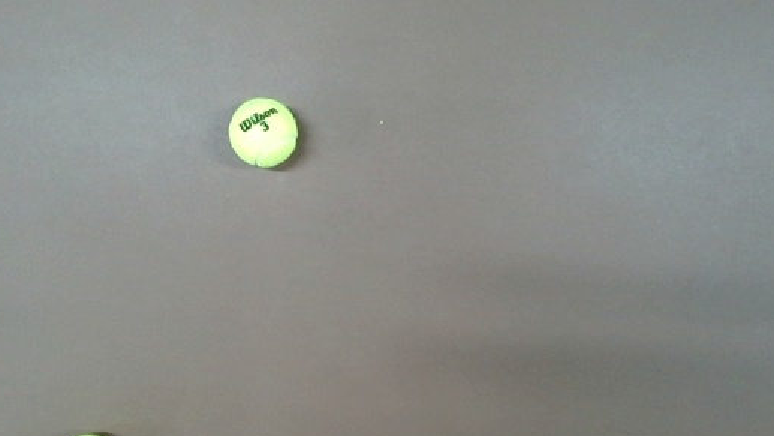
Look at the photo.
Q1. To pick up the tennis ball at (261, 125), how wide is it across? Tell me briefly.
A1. A gripper closing on the tennis ball at (261, 125) needs an opening of about 66 mm.

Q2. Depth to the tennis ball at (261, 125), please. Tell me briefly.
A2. The estimated depth of the tennis ball at (261, 125) from the camera is 567 mm.

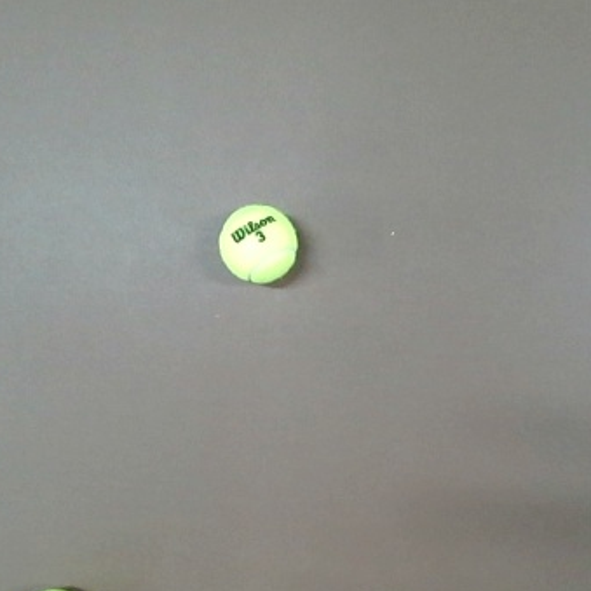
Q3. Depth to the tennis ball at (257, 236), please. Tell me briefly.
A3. The estimated depth of the tennis ball at (257, 236) from the camera is 581 mm.

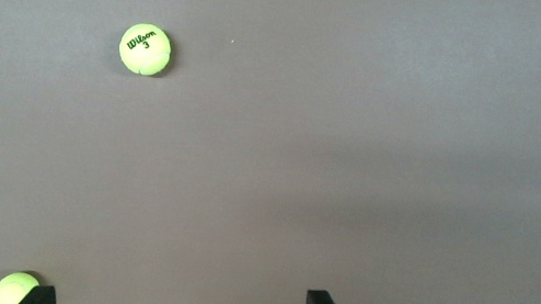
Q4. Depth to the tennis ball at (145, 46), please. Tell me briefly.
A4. The estimated depth of the tennis ball at (145, 46) from the camera is 561 mm.

